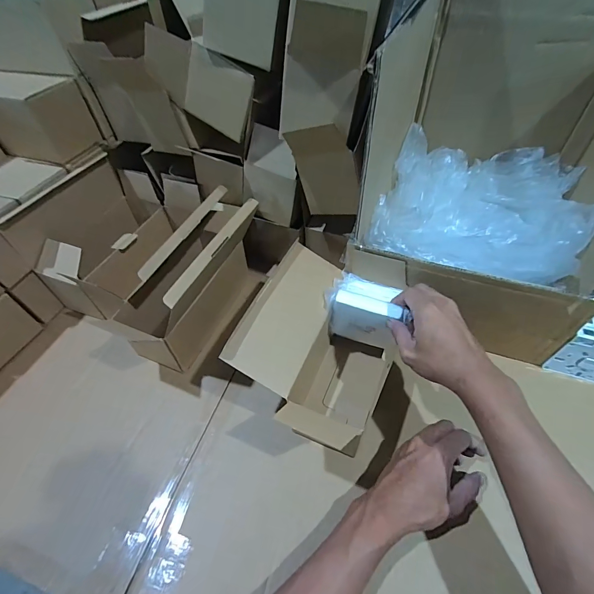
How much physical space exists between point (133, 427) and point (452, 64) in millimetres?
706

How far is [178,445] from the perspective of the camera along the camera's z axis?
435 millimetres

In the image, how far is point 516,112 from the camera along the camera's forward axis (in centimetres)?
51.8

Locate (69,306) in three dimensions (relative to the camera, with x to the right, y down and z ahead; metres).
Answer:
(-0.412, 0.018, 0.597)

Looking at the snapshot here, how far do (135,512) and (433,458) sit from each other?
0.345 meters

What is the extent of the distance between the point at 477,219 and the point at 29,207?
673 mm

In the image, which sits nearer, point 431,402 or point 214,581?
point 214,581

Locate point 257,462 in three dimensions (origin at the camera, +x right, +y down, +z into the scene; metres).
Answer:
(-0.049, 0.208, 0.415)

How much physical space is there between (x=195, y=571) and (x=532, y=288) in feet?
1.610

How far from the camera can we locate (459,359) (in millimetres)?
328

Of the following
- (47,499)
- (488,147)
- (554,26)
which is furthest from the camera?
(488,147)

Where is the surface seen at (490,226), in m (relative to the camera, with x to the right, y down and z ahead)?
(0.284, -0.103, 0.485)

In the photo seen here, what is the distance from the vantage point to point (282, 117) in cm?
42.2

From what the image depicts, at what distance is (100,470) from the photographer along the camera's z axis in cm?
41.5

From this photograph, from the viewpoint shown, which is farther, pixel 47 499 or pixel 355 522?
pixel 47 499

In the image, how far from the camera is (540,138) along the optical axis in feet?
1.739

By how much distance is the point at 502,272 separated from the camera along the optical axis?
42.7 centimetres

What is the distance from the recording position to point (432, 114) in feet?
1.817

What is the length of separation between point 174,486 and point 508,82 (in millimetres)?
732

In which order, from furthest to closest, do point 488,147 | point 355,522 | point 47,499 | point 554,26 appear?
point 488,147 → point 554,26 → point 47,499 → point 355,522

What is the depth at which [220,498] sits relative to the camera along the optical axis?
1.289 feet

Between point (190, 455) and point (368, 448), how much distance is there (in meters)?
0.230

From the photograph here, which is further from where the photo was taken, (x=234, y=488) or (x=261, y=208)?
(x=261, y=208)
